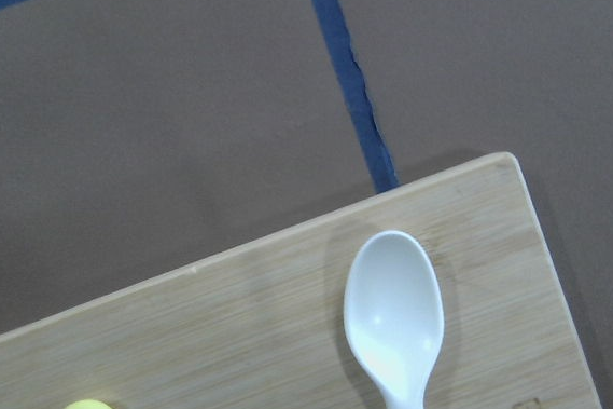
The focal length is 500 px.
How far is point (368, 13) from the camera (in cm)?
19.3
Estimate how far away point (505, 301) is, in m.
0.183
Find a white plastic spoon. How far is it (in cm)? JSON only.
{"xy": [393, 307], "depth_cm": 17.5}
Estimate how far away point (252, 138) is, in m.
0.194
